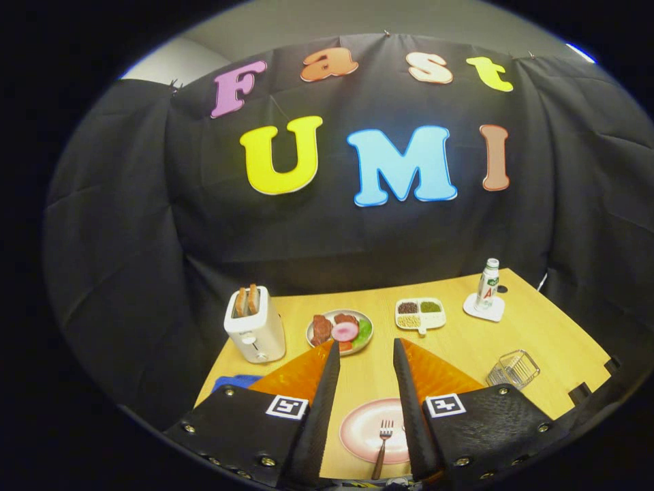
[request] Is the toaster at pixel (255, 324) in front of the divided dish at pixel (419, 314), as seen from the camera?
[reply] Yep
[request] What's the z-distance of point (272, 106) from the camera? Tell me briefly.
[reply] In camera coordinates, point (272, 106) has a depth of 26.4 inches.
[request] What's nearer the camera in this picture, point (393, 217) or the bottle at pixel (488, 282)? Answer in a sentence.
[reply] Between point (393, 217) and the bottle at pixel (488, 282), the one closer to the camera is the bottle at pixel (488, 282).
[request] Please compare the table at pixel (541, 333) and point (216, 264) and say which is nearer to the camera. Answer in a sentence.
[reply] In this photo, of the table at pixel (541, 333) and point (216, 264), the one closer to the camera is the table at pixel (541, 333).
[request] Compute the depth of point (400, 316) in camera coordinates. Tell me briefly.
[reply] The scene depth at point (400, 316) is 24.3 inches.
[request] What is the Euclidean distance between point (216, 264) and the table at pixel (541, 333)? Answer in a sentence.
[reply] The estimated distance from the table at pixel (541, 333) to point (216, 264) is 48.1 inches.
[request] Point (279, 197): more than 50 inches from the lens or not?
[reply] Nope
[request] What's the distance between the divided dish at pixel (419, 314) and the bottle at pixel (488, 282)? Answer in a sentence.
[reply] The distance separating the divided dish at pixel (419, 314) and the bottle at pixel (488, 282) is roughly 9.7 inches.
